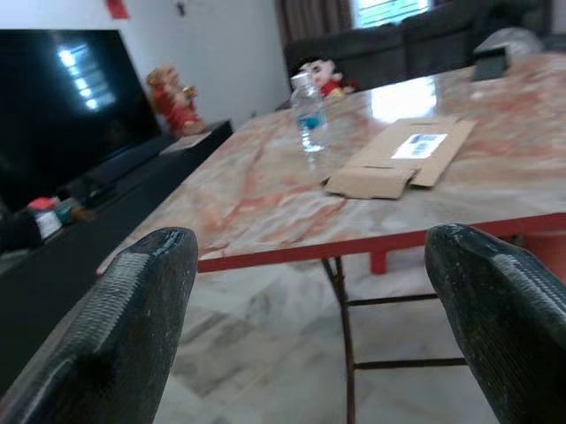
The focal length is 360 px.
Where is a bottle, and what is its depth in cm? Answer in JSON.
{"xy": [307, 102], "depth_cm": 63.1}
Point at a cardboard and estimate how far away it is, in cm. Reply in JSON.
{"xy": [413, 150], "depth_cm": 50.9}
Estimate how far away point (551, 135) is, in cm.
46.5
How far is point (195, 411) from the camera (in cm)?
107.1
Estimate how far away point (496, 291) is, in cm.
6.8
